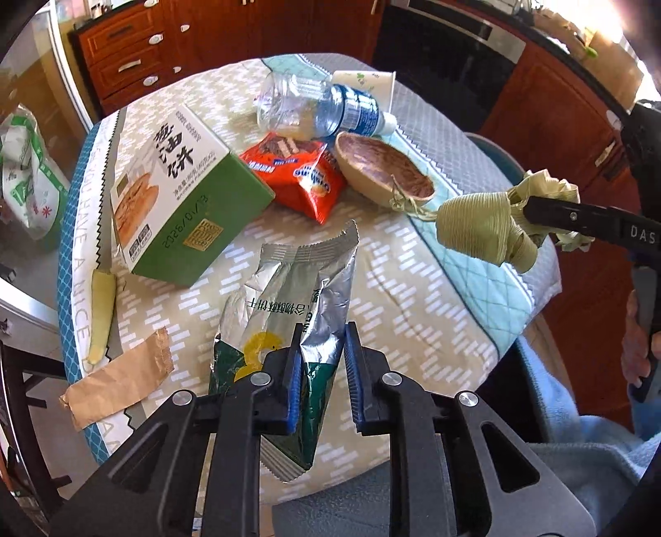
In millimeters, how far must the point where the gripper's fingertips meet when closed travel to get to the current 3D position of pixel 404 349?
82

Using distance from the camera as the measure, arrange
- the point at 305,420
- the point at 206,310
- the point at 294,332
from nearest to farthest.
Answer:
the point at 305,420 → the point at 294,332 → the point at 206,310

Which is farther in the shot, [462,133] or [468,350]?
[462,133]

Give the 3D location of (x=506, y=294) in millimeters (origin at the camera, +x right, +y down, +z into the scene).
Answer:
(185, 26, 206)

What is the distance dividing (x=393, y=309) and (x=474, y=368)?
0.09m

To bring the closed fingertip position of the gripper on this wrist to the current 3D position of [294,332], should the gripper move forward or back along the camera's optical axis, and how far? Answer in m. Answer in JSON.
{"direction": "back", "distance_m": 0.023}

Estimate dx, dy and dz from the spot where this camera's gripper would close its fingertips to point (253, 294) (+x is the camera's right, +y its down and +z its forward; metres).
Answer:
(-0.038, -0.021, 0.004)

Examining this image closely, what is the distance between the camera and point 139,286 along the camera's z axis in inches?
6.88

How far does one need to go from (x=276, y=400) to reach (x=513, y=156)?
87.3cm

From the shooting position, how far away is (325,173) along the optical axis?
208 mm

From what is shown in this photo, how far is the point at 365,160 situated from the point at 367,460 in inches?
10.64

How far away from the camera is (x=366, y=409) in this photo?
0.07 metres

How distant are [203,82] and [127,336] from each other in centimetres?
42.5

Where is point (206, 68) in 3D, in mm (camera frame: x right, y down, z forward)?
(-606, -1042, 910)

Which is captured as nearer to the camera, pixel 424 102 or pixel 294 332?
pixel 294 332

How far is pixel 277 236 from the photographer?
0.678ft

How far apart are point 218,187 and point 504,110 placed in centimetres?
83.0

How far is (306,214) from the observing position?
19.9cm

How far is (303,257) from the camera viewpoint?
0.14 meters

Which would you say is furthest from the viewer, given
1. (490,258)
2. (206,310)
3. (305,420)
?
(206,310)

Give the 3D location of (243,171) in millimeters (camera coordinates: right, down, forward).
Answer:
(-46, -56, 135)

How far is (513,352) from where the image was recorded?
208mm

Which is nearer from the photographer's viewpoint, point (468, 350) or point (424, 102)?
point (468, 350)

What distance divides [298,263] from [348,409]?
10.7cm

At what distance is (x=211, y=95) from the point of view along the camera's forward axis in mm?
297

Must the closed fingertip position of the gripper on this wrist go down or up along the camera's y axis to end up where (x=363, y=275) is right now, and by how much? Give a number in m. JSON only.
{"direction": "up", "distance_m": 0.029}

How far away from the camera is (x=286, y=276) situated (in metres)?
0.13
